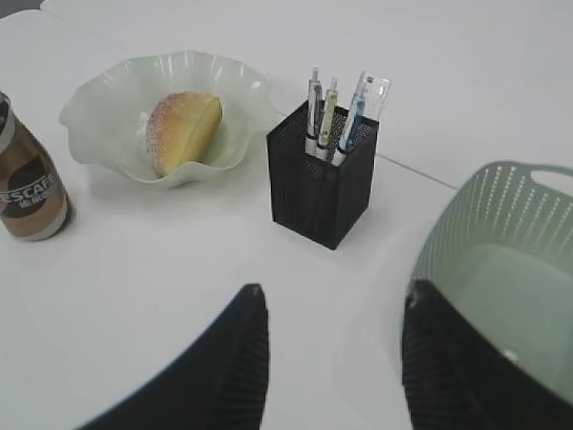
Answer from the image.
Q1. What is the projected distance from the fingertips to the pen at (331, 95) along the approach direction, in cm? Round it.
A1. Around 35 cm

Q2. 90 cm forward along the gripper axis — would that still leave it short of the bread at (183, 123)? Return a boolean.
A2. False

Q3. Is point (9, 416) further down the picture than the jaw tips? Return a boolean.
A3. True

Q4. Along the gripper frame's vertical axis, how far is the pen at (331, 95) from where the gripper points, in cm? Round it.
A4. Down: 4 cm

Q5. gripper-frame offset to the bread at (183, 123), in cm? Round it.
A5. Left: 14 cm, then down: 8 cm, then forward: 41 cm

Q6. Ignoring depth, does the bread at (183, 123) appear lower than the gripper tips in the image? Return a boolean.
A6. False

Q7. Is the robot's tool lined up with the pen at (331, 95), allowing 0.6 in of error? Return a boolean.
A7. False

